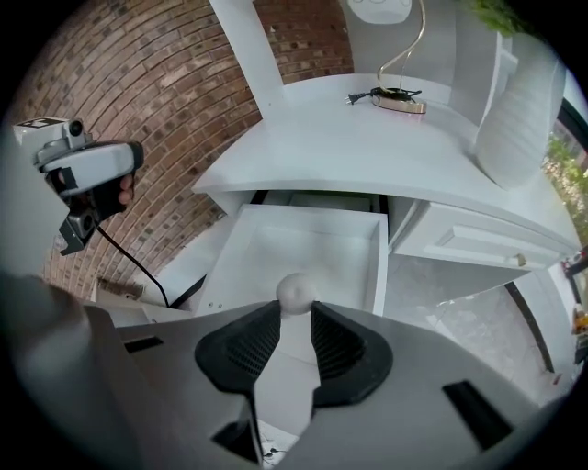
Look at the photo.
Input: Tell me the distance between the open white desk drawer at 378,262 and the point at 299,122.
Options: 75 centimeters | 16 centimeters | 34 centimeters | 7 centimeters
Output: 34 centimeters
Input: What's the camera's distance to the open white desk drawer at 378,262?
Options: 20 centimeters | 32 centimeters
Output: 20 centimeters
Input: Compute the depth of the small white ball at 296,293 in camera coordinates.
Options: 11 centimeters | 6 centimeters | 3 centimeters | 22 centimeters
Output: 11 centimeters
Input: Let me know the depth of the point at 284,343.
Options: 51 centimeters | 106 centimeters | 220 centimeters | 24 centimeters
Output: 24 centimeters
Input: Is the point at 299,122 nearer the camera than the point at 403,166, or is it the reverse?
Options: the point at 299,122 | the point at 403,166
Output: the point at 403,166
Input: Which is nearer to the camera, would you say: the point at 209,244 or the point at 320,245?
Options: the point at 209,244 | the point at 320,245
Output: the point at 320,245
